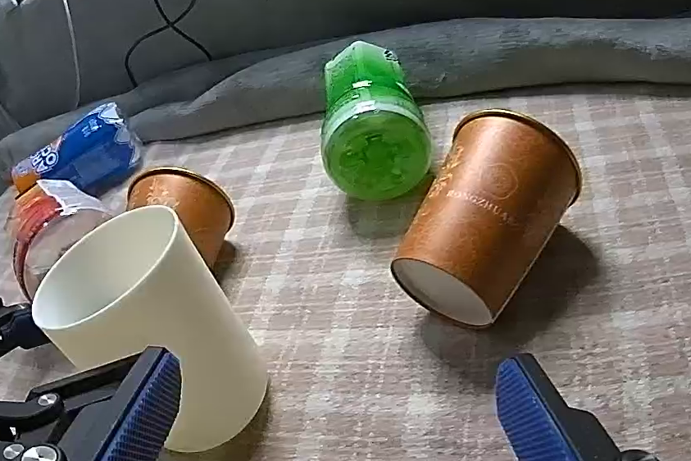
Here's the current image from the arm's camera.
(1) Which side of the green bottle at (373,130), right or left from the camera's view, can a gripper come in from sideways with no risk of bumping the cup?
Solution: Left.
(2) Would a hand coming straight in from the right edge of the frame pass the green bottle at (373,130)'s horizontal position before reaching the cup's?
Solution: No.
